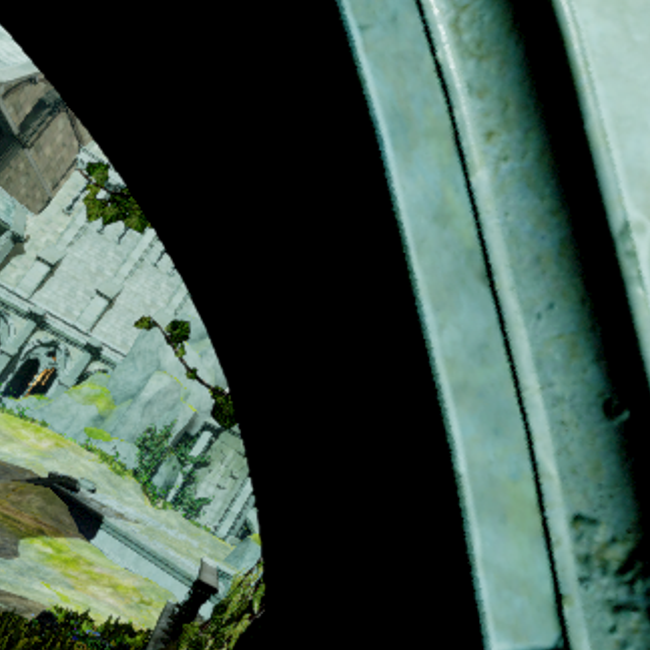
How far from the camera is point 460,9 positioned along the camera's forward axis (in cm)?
64

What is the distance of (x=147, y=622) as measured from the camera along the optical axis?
1366 centimetres

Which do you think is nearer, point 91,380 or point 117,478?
point 117,478

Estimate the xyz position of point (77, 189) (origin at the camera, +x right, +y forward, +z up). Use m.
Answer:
(-13.65, 40.49, 7.21)

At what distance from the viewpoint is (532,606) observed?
533 millimetres

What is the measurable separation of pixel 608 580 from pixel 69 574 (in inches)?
657

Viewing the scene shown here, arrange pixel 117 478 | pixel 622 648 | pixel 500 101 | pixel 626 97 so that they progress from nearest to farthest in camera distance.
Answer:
1. pixel 622 648
2. pixel 626 97
3. pixel 500 101
4. pixel 117 478

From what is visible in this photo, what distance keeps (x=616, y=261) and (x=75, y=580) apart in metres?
16.5

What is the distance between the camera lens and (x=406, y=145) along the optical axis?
0.64m

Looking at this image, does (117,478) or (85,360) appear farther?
(85,360)

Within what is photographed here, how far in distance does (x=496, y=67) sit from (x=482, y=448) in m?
0.36

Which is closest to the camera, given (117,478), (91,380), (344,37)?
(344,37)

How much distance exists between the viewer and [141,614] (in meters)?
14.2

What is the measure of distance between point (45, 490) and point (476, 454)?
21944 millimetres

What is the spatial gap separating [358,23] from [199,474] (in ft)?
124

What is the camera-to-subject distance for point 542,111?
59 centimetres

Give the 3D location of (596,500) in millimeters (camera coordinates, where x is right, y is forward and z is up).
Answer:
(244, 531, -158)

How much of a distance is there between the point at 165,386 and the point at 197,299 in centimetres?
3224

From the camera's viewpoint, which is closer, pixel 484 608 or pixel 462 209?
pixel 484 608

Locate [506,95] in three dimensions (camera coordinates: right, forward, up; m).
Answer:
(0.17, 0.62, 0.21)

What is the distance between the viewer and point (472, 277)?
60 cm

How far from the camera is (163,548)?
18.6m

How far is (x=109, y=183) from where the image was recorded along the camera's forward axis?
4028 centimetres
